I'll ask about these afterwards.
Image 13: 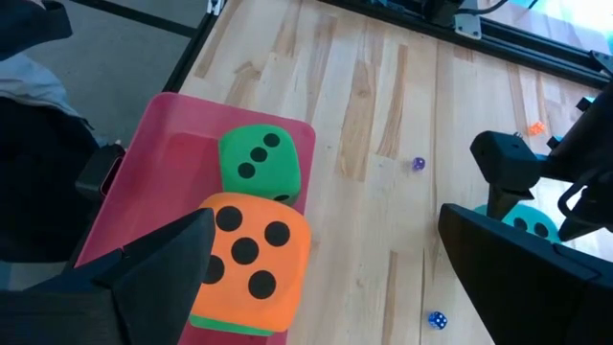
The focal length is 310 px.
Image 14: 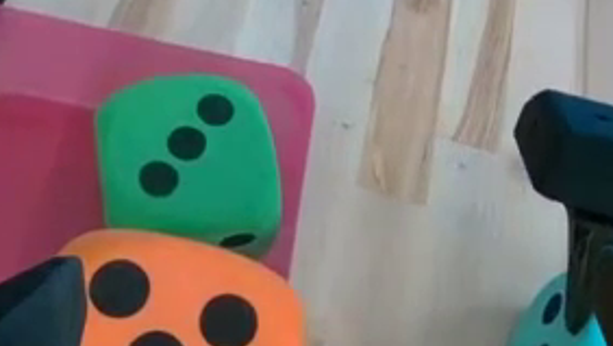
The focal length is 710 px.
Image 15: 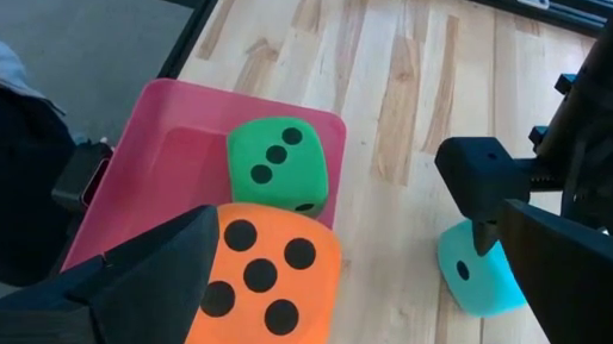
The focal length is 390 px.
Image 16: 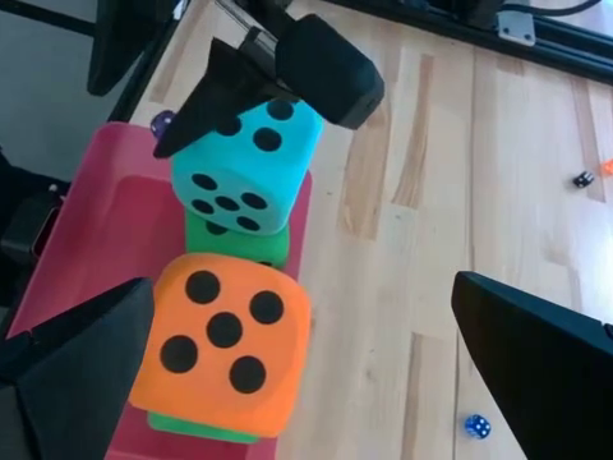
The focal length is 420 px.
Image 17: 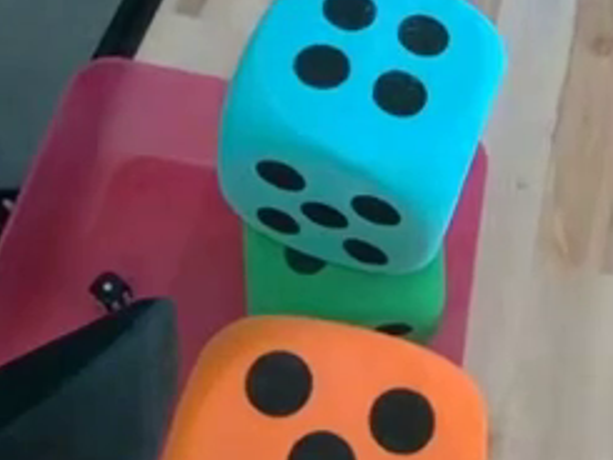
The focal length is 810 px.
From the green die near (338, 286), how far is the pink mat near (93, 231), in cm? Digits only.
14.4
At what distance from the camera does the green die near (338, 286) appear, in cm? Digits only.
30.7
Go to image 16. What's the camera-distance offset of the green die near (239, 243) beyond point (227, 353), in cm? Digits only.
11.0
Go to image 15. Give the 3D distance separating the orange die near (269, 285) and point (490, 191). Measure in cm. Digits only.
13.8
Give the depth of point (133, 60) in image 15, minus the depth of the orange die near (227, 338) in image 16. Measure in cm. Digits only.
122.8
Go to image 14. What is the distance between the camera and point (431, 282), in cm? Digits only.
39.8
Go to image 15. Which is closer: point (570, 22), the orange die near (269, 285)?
orange die near (269, 285)
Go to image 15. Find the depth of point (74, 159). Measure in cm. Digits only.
32.6
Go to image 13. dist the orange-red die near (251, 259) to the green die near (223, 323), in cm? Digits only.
4.2
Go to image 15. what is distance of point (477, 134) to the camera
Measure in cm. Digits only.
45.0
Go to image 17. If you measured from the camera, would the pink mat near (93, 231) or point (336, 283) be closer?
point (336, 283)
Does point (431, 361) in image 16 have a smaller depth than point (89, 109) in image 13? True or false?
True
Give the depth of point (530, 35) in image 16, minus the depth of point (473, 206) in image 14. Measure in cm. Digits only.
14.3
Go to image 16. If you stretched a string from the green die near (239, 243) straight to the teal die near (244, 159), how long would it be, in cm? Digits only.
8.2
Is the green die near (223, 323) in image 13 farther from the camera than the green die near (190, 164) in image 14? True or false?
False
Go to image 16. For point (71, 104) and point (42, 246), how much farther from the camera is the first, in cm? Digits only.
103.9
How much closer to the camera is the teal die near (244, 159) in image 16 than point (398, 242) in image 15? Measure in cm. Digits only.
14.8
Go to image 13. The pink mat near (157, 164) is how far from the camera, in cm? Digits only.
37.2
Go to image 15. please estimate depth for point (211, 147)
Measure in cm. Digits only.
40.1
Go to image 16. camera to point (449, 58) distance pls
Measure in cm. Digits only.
55.4
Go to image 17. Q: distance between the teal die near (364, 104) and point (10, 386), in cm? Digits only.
17.9
